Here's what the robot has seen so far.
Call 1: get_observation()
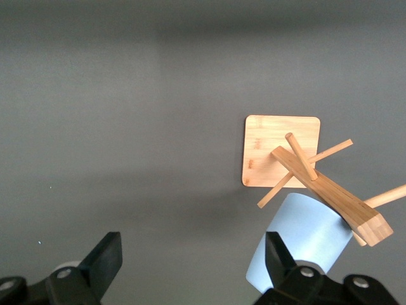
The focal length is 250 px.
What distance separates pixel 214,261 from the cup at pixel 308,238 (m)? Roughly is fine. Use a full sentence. The real-world distance between pixel 214,261 and the cup at pixel 308,238 is approximately 0.42 m.
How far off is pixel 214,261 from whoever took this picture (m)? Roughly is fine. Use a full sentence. The estimated depth of pixel 214,261 from the camera is 0.61 m.
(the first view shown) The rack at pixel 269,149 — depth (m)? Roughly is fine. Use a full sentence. The distance from the camera to the rack at pixel 269,149 is 0.54 m.
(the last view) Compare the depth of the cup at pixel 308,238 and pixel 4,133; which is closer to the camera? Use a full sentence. Of the cup at pixel 308,238 and pixel 4,133, the shallower in depth is the cup at pixel 308,238.
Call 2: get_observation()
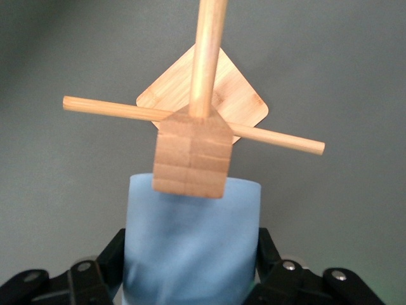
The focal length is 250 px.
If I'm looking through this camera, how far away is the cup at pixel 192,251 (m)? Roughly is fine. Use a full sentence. The distance between the lens and the cup at pixel 192,251 is 0.11 m.
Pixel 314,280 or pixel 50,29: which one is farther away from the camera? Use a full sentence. Measured from the camera, the farther of pixel 314,280 and pixel 50,29 is pixel 50,29.
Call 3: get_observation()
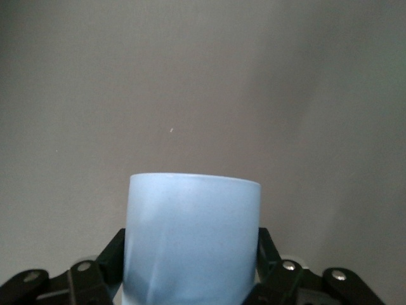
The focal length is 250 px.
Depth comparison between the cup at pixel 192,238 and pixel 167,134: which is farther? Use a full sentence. Between the cup at pixel 192,238 and pixel 167,134, the greater distance from the camera belongs to pixel 167,134.
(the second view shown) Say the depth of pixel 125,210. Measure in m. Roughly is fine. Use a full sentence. The camera is separated from pixel 125,210 by 0.46 m.
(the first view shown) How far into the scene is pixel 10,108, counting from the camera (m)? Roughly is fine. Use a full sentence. The range from the camera to pixel 10,108 is 0.54 m.
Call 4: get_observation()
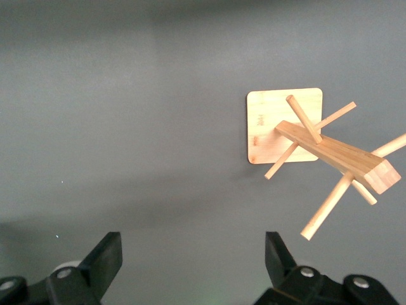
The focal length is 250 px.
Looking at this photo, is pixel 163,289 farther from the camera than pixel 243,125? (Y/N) Y
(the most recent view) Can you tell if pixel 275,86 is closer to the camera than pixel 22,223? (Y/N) Y
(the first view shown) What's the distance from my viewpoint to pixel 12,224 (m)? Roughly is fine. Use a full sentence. The camera's distance to pixel 12,224 comes out to 0.60 m.
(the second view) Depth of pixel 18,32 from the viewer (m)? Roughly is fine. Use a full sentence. The depth of pixel 18,32 is 0.39 m.
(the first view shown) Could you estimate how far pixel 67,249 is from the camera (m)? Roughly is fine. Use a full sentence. The camera is separated from pixel 67,249 by 0.61 m.
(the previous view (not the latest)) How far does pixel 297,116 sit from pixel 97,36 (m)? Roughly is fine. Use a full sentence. A string stretched from pixel 97,36 to pixel 297,116 would measure 0.37 m.
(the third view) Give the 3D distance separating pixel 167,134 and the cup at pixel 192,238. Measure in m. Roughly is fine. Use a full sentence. The cup at pixel 192,238 lies at a distance from pixel 167,134 of about 0.34 m.
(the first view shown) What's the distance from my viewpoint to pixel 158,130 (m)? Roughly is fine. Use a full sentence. In camera coordinates, pixel 158,130 has a depth of 0.55 m.
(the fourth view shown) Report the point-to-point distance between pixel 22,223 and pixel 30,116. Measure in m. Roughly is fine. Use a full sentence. From pixel 22,223 to pixel 30,116 it is 0.28 m.
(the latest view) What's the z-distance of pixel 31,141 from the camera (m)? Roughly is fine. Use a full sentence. The z-distance from the camera to pixel 31,141 is 0.57 m.
